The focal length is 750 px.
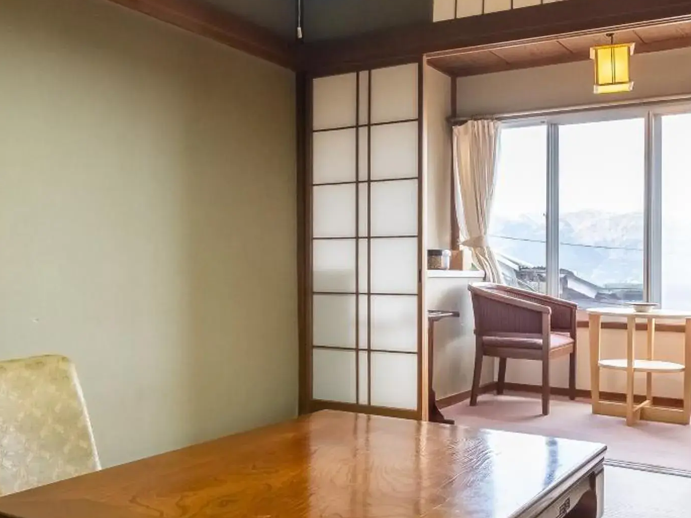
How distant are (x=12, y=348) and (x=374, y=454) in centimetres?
167

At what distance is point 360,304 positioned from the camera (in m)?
4.49

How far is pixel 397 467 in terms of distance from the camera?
1.92 meters

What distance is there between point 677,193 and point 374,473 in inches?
181

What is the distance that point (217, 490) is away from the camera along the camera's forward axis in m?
1.74

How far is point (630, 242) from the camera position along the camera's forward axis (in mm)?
5829

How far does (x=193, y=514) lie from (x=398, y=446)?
744mm

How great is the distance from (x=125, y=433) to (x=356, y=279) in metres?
1.65

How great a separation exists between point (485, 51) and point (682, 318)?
2.35 meters

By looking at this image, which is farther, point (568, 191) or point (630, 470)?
point (568, 191)

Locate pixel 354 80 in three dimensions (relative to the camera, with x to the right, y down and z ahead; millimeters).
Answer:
(63, -1082, 4550)

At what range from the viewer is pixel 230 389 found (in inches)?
160

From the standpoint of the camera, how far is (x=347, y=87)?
15.0 ft

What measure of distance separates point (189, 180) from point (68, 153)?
0.72 metres

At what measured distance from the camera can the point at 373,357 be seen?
4.42 meters

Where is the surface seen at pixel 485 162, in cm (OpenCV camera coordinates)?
(116, -79, 610)

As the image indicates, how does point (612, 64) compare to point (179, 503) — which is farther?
point (612, 64)

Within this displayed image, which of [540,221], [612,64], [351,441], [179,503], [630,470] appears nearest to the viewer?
[179,503]

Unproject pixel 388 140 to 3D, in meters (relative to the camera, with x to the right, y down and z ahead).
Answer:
(0.26, -0.70, 4.42)

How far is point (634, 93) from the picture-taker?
5.59 m

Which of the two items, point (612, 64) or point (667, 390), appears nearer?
point (612, 64)

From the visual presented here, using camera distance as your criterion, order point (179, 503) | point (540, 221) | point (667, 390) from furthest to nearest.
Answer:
point (540, 221)
point (667, 390)
point (179, 503)

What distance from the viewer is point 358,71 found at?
14.8ft
